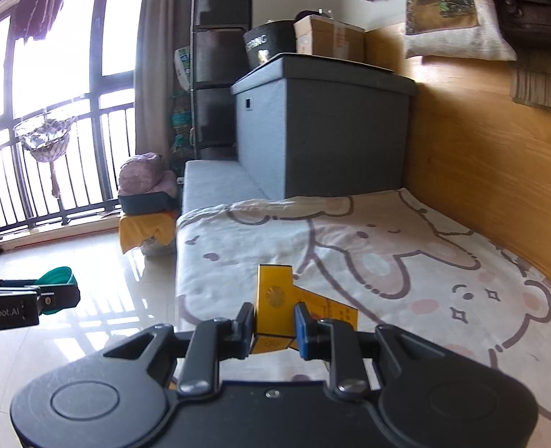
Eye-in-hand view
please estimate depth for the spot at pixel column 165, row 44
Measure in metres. 1.348 m.
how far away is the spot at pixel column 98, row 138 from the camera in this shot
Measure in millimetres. That's 1599 mm.
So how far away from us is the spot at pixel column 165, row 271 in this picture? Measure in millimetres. 1350 mm.
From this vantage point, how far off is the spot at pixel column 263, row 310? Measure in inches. It's roughly 4.9 in from the lens.
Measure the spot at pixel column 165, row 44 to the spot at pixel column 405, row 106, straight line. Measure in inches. Close to 60.3 in.
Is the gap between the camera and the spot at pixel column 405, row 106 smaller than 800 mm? yes
